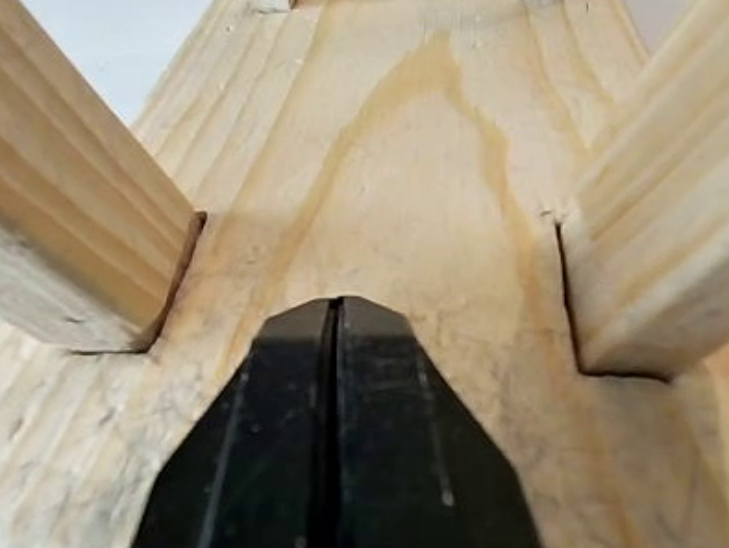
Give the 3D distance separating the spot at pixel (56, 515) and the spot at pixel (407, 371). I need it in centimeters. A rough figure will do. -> Looks like 6 cm.
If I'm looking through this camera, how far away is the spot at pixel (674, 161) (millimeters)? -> Looks like 83 mm.
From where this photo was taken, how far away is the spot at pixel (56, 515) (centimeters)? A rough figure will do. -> 9 cm or so.
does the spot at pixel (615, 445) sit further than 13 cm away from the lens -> no
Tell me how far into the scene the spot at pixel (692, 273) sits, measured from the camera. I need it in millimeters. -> It's roughly 75 mm from the lens.
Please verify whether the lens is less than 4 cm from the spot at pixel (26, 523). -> no
